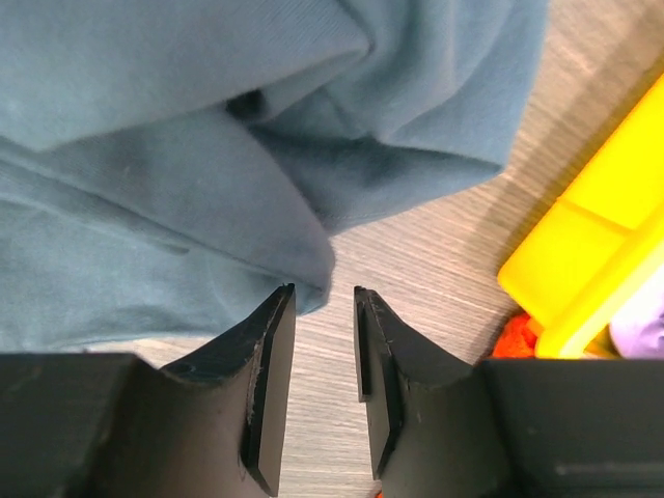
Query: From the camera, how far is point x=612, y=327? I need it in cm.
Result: About 25.7 centimetres
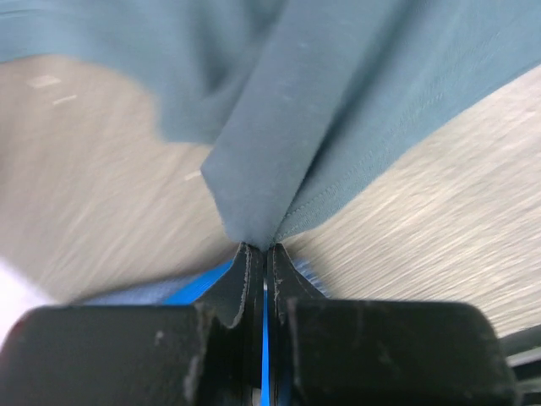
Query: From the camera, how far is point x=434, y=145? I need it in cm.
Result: About 16.6 centimetres
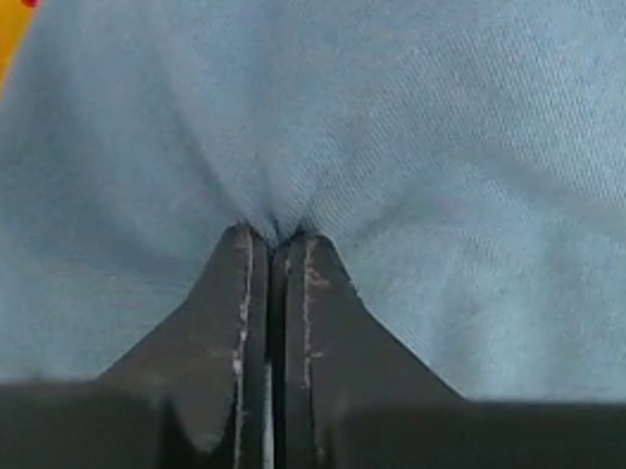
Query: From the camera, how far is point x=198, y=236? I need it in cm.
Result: About 14.2 centimetres
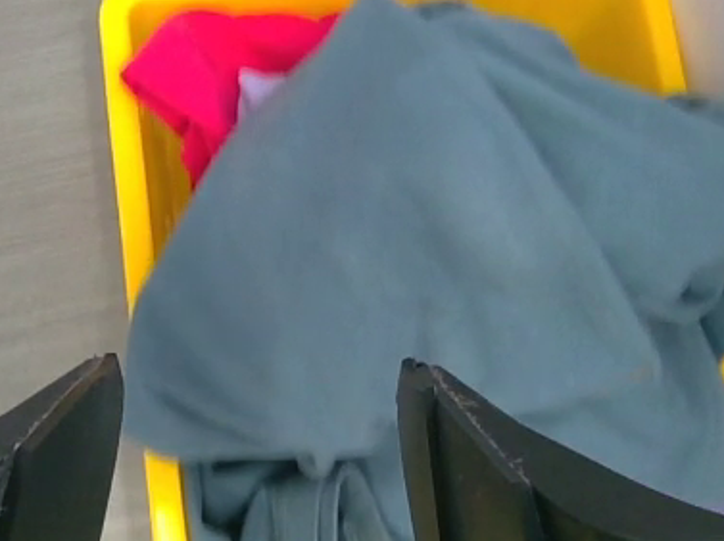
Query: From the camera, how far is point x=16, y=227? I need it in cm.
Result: About 33.1 centimetres
